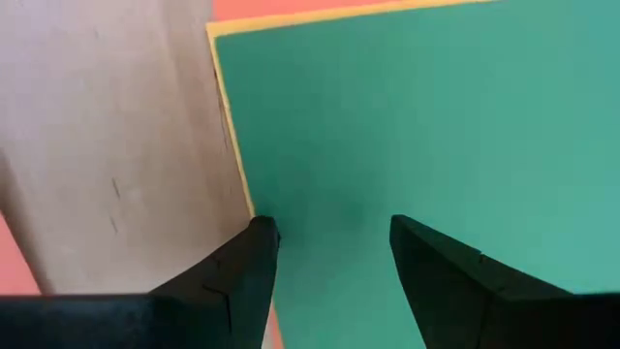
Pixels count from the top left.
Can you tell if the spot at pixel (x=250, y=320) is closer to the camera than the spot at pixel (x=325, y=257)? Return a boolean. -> true
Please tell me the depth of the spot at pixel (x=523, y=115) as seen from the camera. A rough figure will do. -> approx. 13 cm
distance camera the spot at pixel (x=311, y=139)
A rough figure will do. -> approx. 10 cm
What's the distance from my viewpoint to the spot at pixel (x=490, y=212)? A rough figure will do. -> approx. 14 cm
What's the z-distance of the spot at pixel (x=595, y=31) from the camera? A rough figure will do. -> approx. 13 cm
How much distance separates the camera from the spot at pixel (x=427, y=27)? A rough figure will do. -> approx. 11 cm
